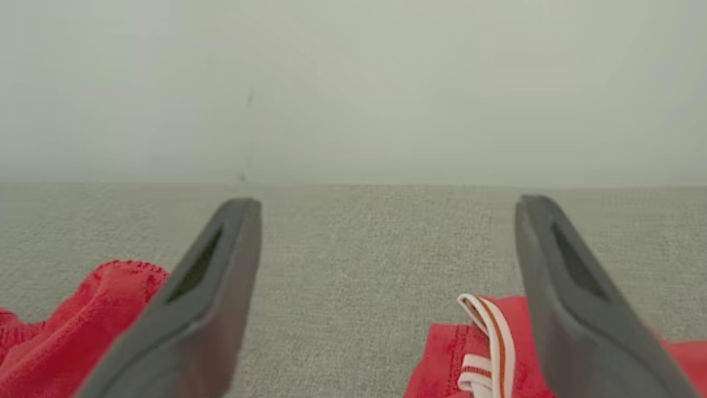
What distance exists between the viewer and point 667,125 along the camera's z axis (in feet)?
1.762

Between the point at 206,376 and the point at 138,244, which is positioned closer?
the point at 206,376

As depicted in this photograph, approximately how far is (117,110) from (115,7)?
0.107m

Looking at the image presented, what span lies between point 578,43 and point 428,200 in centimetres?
21.6

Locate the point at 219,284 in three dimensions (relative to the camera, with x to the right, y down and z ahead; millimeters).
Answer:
(-18, 12, 92)

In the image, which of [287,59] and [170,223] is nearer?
[170,223]

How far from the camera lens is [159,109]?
2.085 ft

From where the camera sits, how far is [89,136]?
670mm

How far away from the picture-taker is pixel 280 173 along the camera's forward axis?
2.126ft

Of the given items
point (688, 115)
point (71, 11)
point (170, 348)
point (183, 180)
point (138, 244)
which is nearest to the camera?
point (170, 348)

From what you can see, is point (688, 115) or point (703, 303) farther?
point (688, 115)

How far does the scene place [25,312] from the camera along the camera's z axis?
0.350 meters

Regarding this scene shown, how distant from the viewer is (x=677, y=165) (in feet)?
1.825

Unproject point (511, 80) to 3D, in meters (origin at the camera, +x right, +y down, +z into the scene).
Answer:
(0.137, -0.103, 0.544)

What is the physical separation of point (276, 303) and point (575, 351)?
0.876 feet

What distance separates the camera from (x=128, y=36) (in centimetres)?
59.7

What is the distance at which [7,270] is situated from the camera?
0.387 metres

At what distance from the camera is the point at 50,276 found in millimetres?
377

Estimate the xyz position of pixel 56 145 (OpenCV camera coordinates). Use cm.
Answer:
(-30.5, -5.6, 68.5)

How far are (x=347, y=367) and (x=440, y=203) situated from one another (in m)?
0.147

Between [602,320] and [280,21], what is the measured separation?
517mm

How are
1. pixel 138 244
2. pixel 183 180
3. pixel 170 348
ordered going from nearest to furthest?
pixel 170 348
pixel 138 244
pixel 183 180

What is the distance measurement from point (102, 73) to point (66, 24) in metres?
0.055
